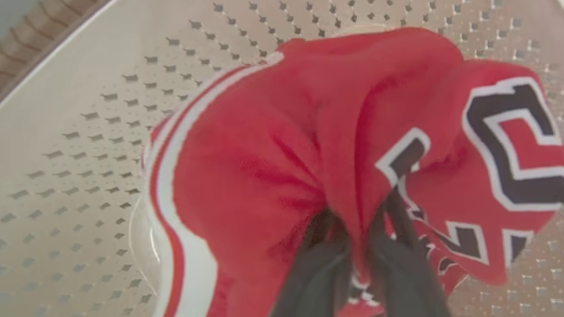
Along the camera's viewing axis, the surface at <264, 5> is 20.1 centimetres out.
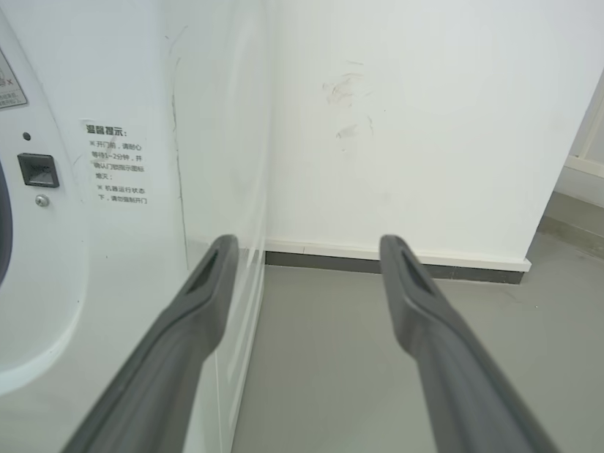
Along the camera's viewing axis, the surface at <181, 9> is 19.1 centimetres out.
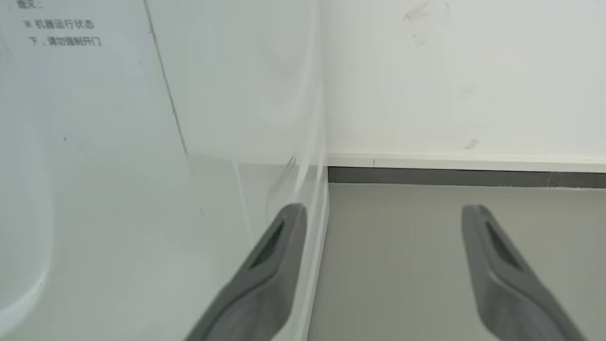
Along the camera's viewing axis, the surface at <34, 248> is 28.5 centimetres out.
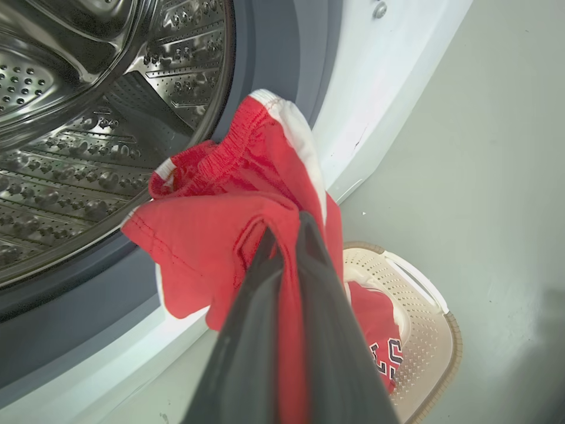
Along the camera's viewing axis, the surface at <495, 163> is 58.3 centimetres out.
